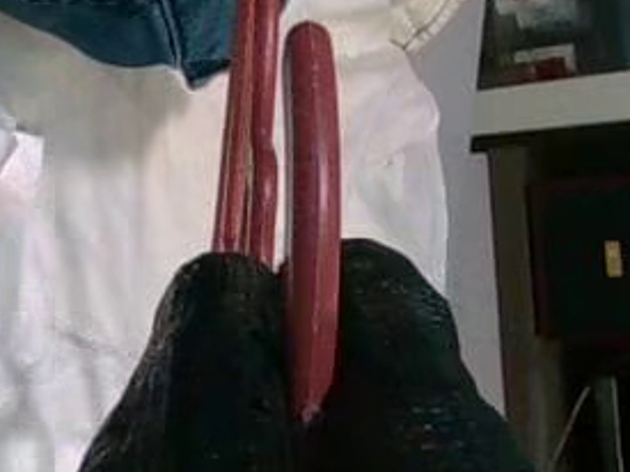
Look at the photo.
- Tell me if the spot at pixel column 356, row 42 is farther away than the spot at pixel column 319, row 241.
- Yes.
- The spot at pixel column 131, row 207 or the spot at pixel column 473, row 390, which one's closer?
- Closer: the spot at pixel column 473, row 390
- Find the depth of the spot at pixel column 399, row 63. Use cm.
- Maybe 65.1 cm.
- What's the depth to the spot at pixel column 211, row 425? Use cm.
- Its depth is about 6.5 cm.
- What's the distance from my viewpoint to the spot at pixel column 97, row 450? Use cm.
- I'd estimate 7.2 cm.
